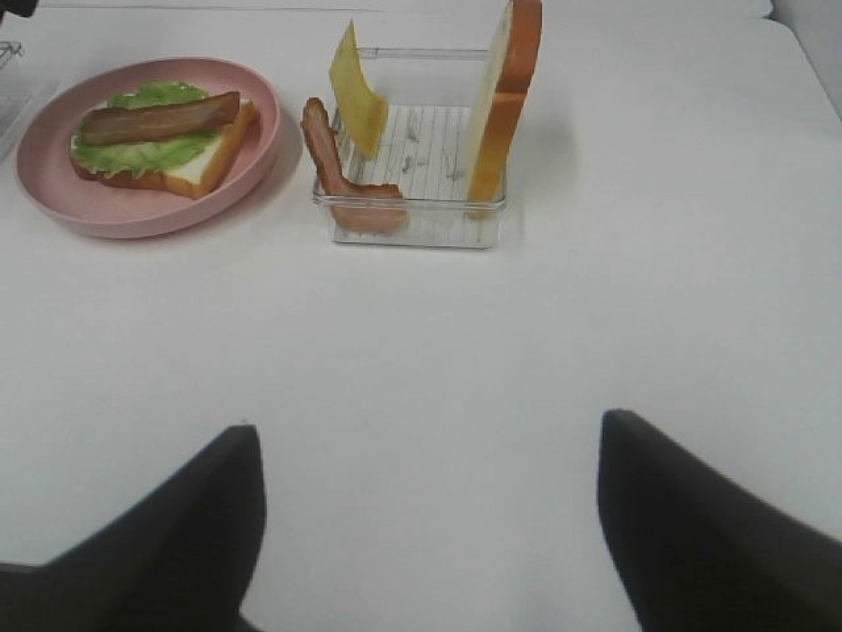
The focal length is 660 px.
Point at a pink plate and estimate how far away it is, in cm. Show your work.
Position in the image: (88, 207)
Edges: (19, 181), (279, 116)
Apparent size = √((279 - 19)² + (181 - 116)²) = 268 px
True size ≈ 19.8 cm
Distance from the camera = focal length · true size / apparent size = 660 · 19.8 / 268 = 48.8 cm
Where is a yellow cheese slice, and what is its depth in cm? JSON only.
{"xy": [363, 111], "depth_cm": 54.5}
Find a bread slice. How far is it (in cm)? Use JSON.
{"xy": [513, 53], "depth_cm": 40.1}
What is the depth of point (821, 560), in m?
0.072
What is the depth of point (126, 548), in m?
0.078
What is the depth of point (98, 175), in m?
0.509
